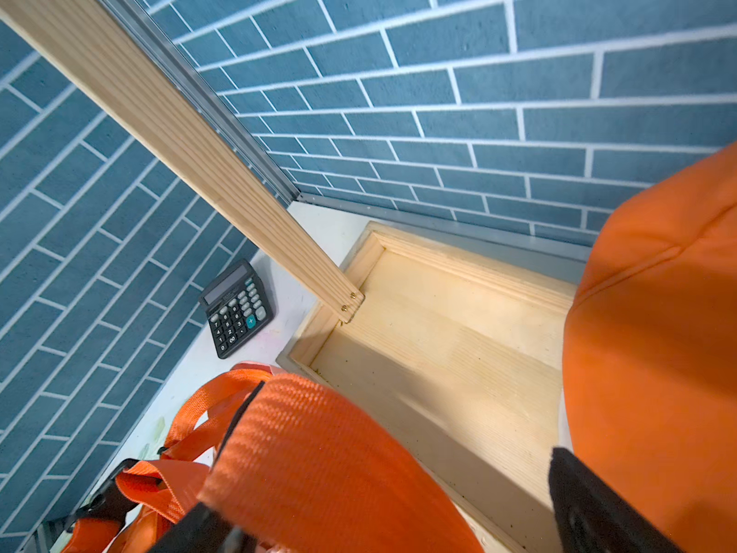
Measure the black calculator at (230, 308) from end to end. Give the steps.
True span: about 12.0 cm
Edge pixels: (209, 326), (262, 284)
Span in pixels = sqrt((262 - 209)^2 + (326 - 284)^2) = 68 px
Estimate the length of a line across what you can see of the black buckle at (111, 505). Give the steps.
True span: about 3.5 cm
Edge pixels: (97, 491), (125, 518)
Span in pixels = sqrt((125 - 97)^2 + (518 - 491)^2) = 39 px
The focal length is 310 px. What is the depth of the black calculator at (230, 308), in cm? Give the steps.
Depth = focal length * true span / span in pixels = 310 * 12.0 / 68 = 54.7 cm
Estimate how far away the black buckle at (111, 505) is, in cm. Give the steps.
Depth = focal length * true span / span in pixels = 310 * 3.5 / 39 = 27.8 cm
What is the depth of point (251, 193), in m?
0.301
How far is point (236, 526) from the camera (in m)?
0.064
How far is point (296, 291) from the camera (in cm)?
54.8
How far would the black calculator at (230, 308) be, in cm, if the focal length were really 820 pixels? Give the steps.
Depth = focal length * true span / span in pixels = 820 * 12.0 / 68 = 144.7 cm
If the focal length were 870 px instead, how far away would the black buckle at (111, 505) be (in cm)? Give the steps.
Depth = focal length * true span / span in pixels = 870 * 3.5 / 39 = 78.1 cm
